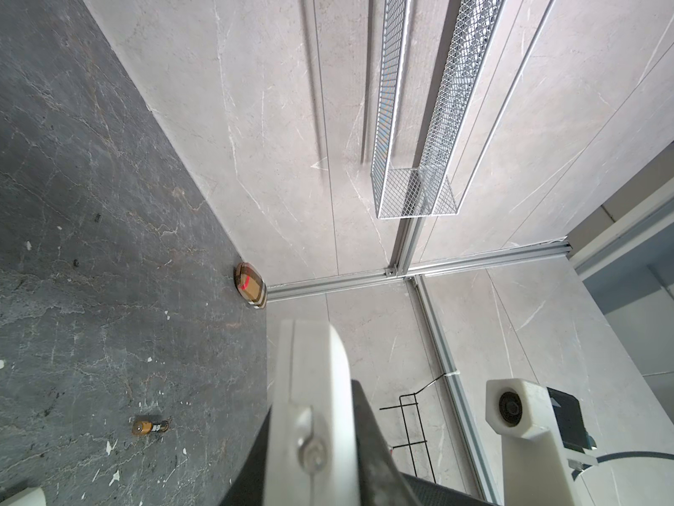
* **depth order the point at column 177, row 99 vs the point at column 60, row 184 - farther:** the point at column 177, row 99
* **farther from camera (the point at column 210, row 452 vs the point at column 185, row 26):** the point at column 210, row 452
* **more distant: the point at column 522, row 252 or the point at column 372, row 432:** the point at column 522, row 252
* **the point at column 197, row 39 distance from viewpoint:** 12.4 in
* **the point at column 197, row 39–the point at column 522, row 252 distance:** 38.6 in
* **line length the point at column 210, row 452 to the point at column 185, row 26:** 19.9 in
